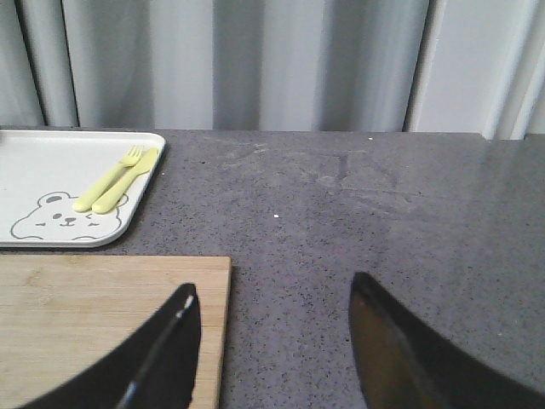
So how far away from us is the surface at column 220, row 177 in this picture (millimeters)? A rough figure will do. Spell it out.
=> Five hundred sixty-four millimetres.
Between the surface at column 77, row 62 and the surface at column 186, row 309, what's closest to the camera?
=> The surface at column 186, row 309.
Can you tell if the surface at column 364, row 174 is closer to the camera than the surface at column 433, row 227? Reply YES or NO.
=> NO.
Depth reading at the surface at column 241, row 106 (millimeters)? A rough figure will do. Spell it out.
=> Seven hundred millimetres.
